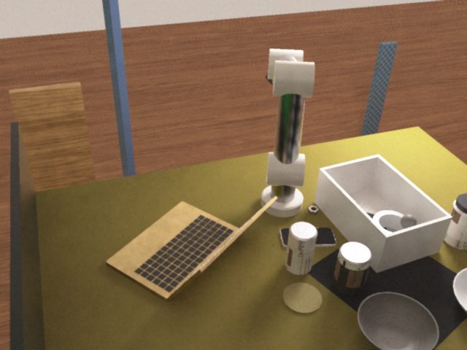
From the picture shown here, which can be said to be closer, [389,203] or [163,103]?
[389,203]

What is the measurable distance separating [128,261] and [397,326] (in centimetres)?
64.5

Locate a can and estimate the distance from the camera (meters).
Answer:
(352, 268), 1.138 meters

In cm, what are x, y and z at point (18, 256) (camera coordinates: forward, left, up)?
(95.1, 40.4, -15.3)

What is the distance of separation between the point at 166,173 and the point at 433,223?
780mm

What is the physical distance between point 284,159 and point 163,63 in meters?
3.434

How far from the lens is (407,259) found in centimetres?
127.9

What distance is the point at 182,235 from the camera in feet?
4.356

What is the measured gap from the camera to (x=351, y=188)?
4.916 ft

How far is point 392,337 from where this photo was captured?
1.097 metres

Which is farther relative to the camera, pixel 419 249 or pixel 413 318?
pixel 419 249

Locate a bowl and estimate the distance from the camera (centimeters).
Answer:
(397, 323), 112.7 centimeters

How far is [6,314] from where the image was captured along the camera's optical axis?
7.418ft

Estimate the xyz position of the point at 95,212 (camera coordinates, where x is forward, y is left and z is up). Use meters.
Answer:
(1.411, 0.385, -0.105)

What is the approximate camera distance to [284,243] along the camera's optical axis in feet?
4.336

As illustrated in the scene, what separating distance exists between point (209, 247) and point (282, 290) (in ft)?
0.718

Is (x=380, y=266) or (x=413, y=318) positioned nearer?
(x=413, y=318)

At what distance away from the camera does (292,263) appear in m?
1.223

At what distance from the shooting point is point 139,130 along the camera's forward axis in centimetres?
359.0
